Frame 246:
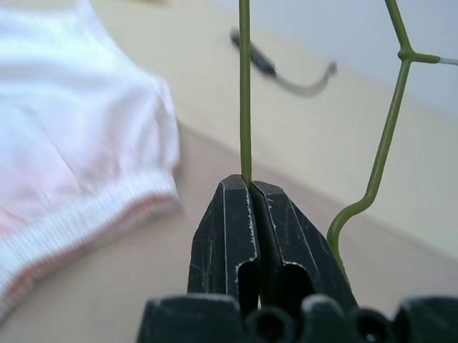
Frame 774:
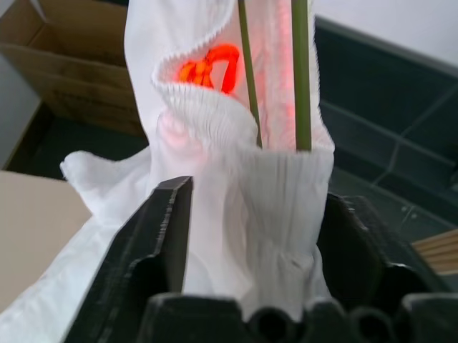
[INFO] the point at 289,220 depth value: 7.1 cm
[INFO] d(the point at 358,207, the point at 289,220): 1.8 cm
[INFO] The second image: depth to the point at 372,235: 6.5 cm
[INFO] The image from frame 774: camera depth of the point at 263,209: 7.1 cm
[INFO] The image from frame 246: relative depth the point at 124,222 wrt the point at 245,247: 16.4 cm
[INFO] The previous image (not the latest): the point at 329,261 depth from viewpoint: 6.1 cm
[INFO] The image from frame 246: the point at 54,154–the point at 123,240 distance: 9.5 cm
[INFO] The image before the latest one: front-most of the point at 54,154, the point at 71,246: the point at 71,246
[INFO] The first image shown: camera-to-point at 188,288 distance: 5.8 cm
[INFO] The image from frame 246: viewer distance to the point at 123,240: 21.9 cm
